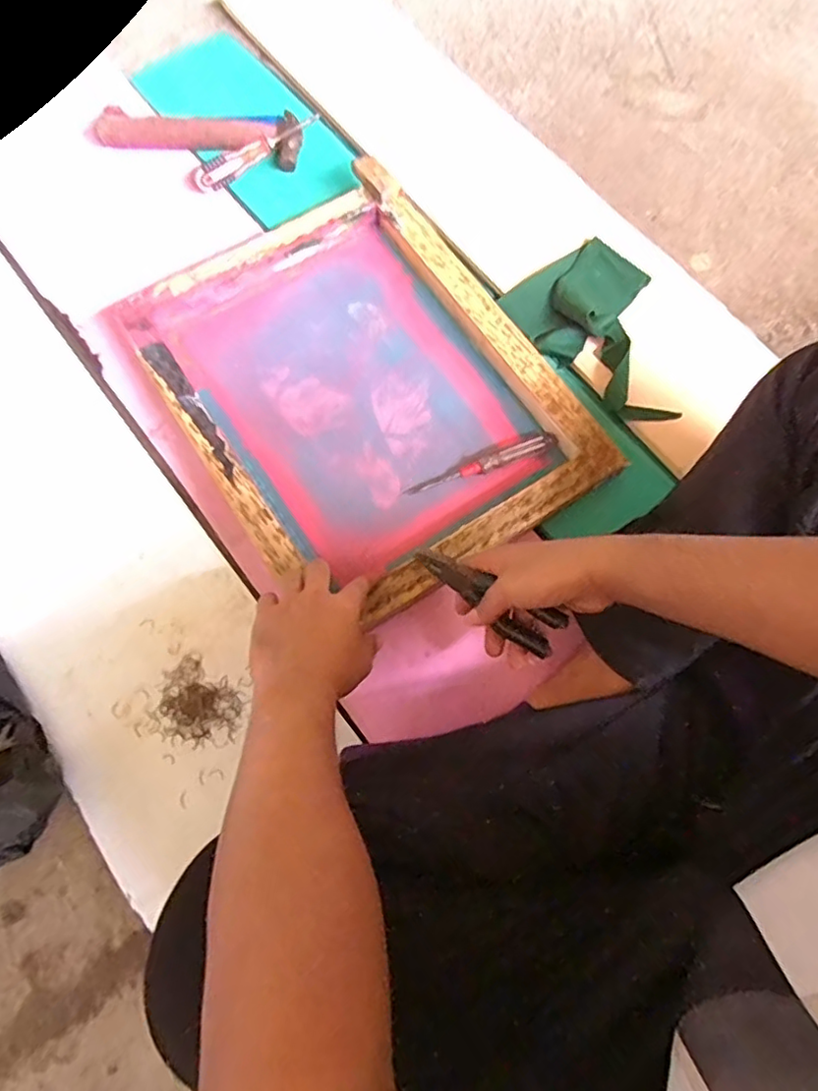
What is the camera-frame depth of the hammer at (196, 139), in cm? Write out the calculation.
Edges: (95, 118), (301, 145)
True size across the line of sight ≈ 27.2 cm
Apparent size = √((301 − 95)² + (145 − 118)²) = 208 px
Focal length ≈ 600 px
Distance from the camera = focal length × true size ÷ apparent size = 600 × 27.2 ÷ 208 = 78.5 cm
